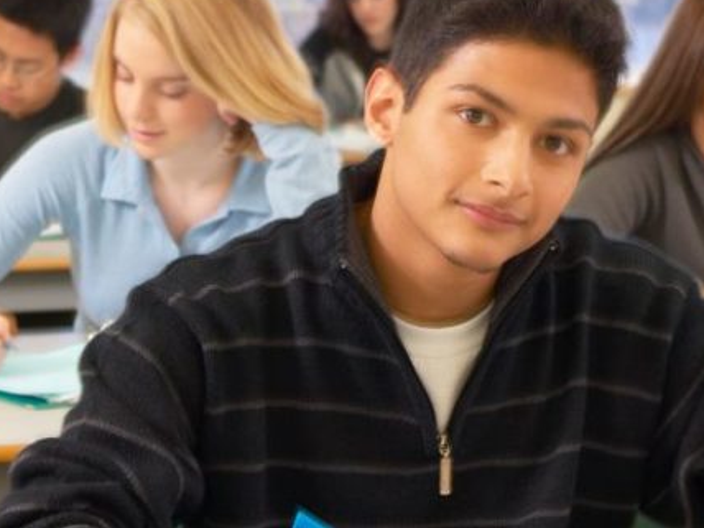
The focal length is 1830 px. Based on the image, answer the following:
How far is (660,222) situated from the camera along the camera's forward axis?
320 centimetres

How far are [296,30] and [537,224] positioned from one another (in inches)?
234

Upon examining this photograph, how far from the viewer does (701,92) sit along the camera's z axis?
10.5ft

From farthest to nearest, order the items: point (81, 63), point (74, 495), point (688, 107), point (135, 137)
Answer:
point (81, 63) → point (688, 107) → point (135, 137) → point (74, 495)

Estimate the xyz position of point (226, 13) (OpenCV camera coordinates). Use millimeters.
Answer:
(-186, -371, 2727)

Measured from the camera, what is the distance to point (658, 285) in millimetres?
1780

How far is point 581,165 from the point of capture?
1622 millimetres

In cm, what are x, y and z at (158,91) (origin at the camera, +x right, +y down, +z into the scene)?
(-28, -25, 265)

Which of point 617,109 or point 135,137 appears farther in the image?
point 617,109

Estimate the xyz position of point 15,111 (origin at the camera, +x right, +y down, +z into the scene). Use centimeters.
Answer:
(-79, -36, 432)

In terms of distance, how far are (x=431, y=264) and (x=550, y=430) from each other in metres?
0.21

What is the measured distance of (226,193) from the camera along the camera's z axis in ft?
9.26

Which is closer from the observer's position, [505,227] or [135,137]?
[505,227]

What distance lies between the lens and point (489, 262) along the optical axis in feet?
5.22

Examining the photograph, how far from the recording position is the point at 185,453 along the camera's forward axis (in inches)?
62.3

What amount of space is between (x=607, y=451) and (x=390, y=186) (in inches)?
13.3

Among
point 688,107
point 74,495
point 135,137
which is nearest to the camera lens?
point 74,495

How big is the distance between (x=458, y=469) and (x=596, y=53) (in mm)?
400

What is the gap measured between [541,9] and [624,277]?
1.06 ft

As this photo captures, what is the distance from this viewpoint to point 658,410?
1766mm

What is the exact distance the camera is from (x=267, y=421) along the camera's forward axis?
1.64m

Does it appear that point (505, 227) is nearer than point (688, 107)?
Yes

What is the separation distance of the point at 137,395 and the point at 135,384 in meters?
0.01
